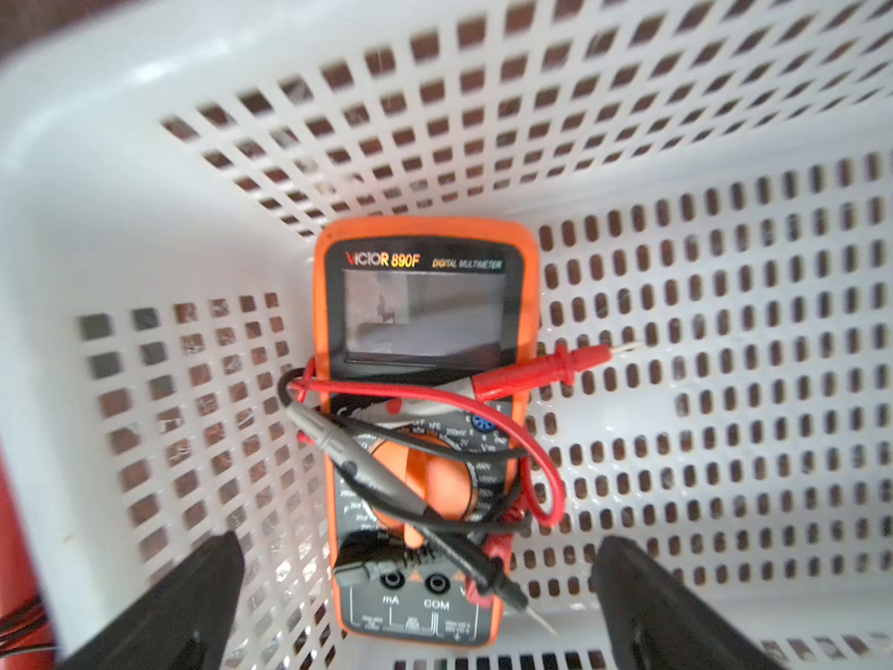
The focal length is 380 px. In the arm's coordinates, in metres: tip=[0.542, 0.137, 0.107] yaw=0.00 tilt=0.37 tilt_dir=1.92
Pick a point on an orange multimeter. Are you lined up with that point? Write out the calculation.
Orange multimeter: at (426, 430)
Going straight down, the gripper lands at: (431, 480)
Gap right in the picture: about -0.003 m
Gap up in the picture: about 0.015 m
Picture right, in the arm's axes = (cos(yaw), sin(yaw)) = (cos(0.00), sin(0.00)) = (1.000, 0.000)
Picture up, in the arm's axes = (-sin(yaw), cos(yaw)) = (0.000, 1.000)
Move = gap right * picture right + gap up * picture up = -0.003 * (1.000, 0.000) + 0.015 * (0.000, 1.000) = (-0.003, 0.015) m
Target = tip + move = (0.542, 0.137) + (-0.003, 0.015) = (0.539, 0.152) m
Distance to move = sqrt((-0.003)^2 + 0.015^2) = 0.015 m
Lined up (within 0.02 m)? 0.015 < 0.02, so yes
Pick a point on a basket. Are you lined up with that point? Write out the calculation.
Basket: at (36, 291)
Going straight down, the gripper lands at: (431, 480)
Gap right in the picture: about -0.091 m
Gap up in the picture: about 0.060 m
Picture right, in the arm's axes = (cos(yaw), sin(yaw)) = (cos(0.00), sin(0.00)) = (1.000, 0.000)
Picture up, in the arm's axes = (-sin(yaw), cos(yaw)) = (0.000, 1.000)
Move = gap right * picture right + gap up * picture up = -0.091 * (1.000, 0.000) + 0.060 * (0.000, 1.000) = (-0.091, 0.060) m
Target = tip + move = (0.542, 0.137) + (-0.091, 0.060) = (0.451, 0.197) m
Distance to move = sqrt((-0.091)^2 + 0.060^2) = 0.109 m
Lined up (within 0.02 m)? 0.109 >= 0.02, so no
